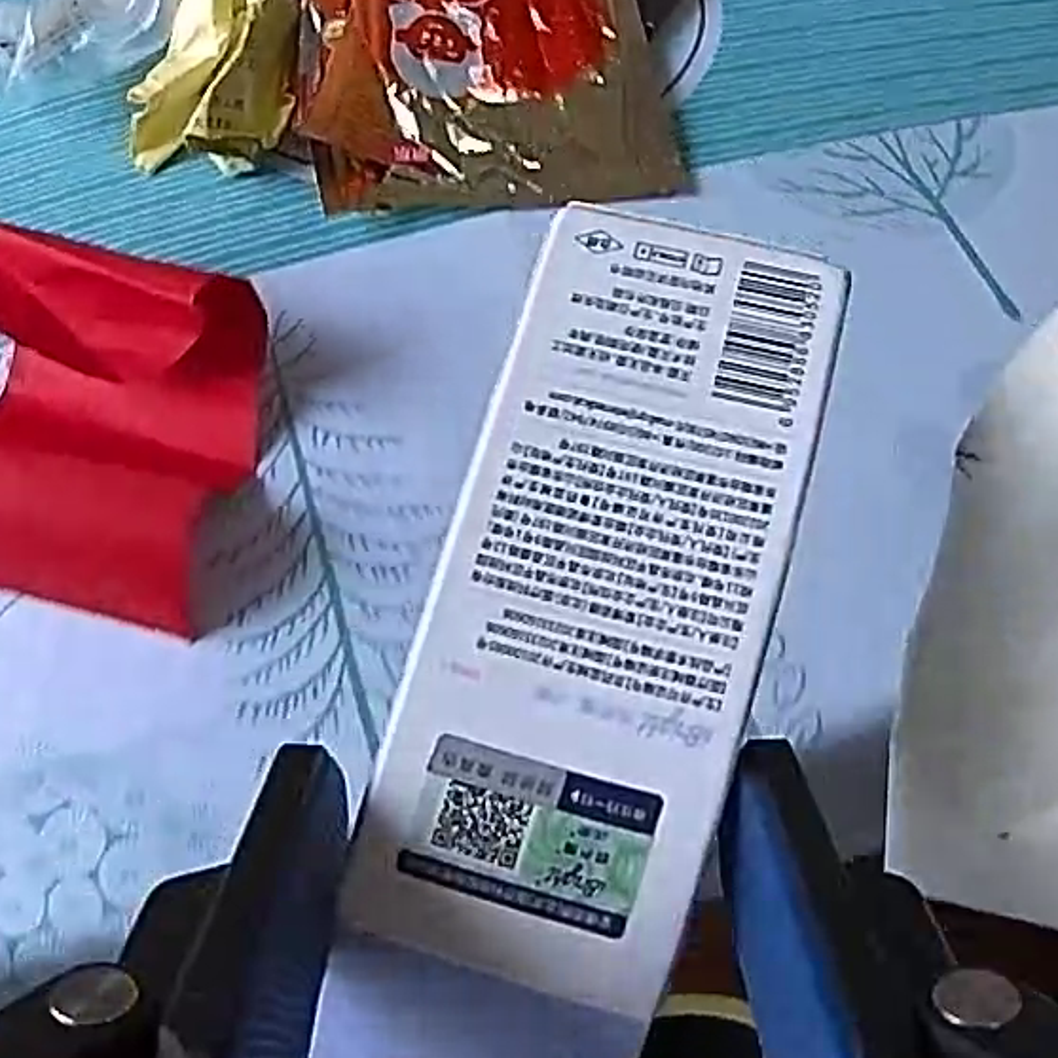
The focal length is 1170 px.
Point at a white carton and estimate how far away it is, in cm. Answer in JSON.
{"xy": [598, 619], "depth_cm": 11.9}
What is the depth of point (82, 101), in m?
0.397
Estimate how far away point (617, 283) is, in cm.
12.9
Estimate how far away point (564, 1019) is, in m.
0.109
